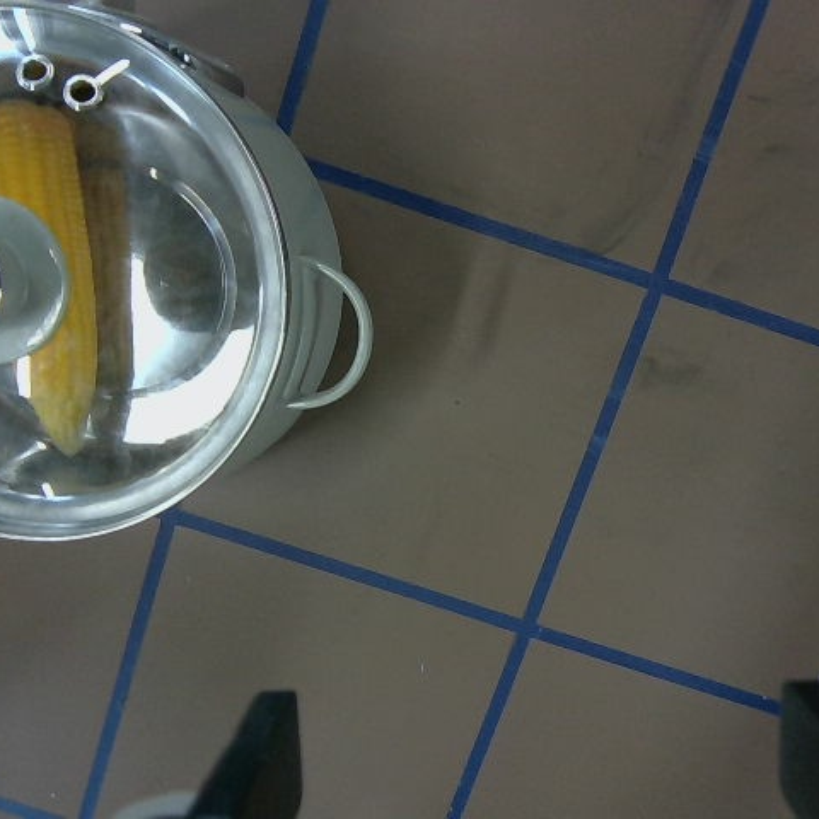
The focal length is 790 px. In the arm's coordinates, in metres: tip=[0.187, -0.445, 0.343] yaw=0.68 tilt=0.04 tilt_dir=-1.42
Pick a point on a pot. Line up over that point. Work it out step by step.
Pot: at (139, 285)
Spot straight below the gripper: (505, 434)
Offset right in the picture ≈ -0.190 m
Offset up in the picture ≈ 0.093 m
Picture right, in the arm's axes = (cos(yaw), sin(yaw)) = (cos(0.68), sin(0.68)) = (0.778, 0.629)
Picture up, in the arm's axes = (-sin(yaw), cos(yaw)) = (-0.629, 0.778)
Move = offset right * picture right + offset up * picture up = -0.190 * (0.778, 0.629) + 0.093 * (-0.629, 0.778) = (-0.206, -0.047) m
Goal = tip + move = (0.187, -0.445) + (-0.206, -0.047) = (-0.019, -0.492) m
Distance to move = sqrt((-0.206)^2 + (-0.047)^2) = 0.211 m
Already lined up (within 0.02 m)? 0.211 >= 0.02, so no
